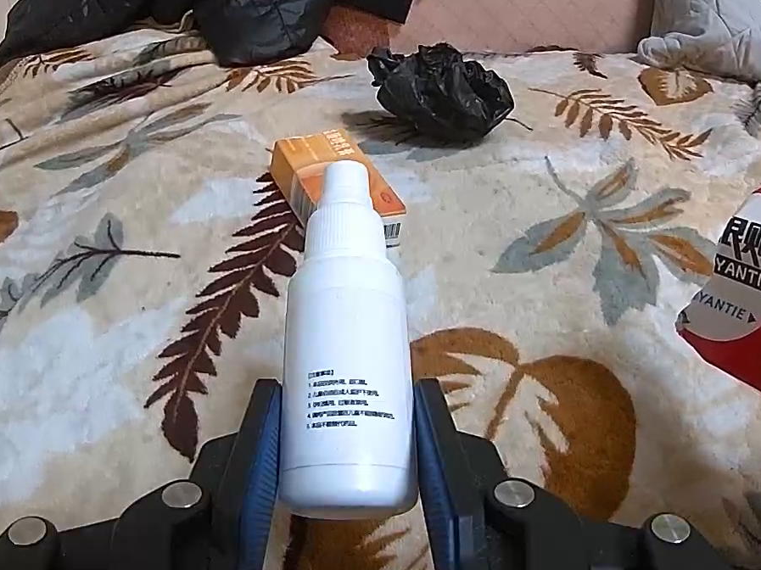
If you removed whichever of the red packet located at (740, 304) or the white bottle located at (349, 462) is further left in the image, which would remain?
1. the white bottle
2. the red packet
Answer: 2.
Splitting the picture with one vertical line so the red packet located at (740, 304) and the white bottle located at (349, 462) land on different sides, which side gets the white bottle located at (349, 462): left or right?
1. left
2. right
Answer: 1.
